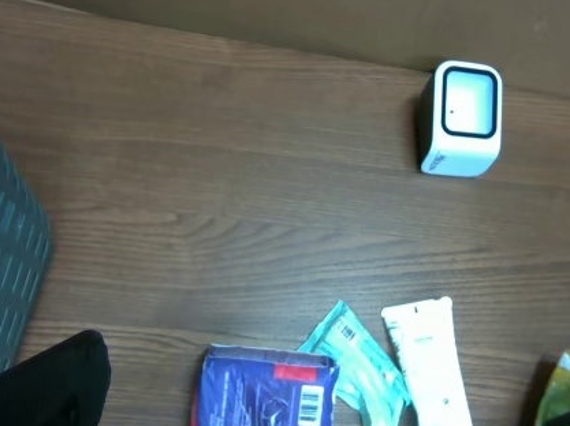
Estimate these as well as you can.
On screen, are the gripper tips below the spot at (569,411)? No.
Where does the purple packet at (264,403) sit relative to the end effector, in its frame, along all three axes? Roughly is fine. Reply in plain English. That's 6 centimetres to the left, 25 centimetres down and 19 centimetres forward.
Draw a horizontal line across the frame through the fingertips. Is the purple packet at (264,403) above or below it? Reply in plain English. In the frame, the purple packet at (264,403) is below the fingertips.
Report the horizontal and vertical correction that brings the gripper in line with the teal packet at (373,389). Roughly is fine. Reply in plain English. Move the gripper 4 centimetres to the right and 29 centimetres down.
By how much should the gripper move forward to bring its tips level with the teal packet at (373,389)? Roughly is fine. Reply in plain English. The teal packet at (373,389): 24 centimetres.
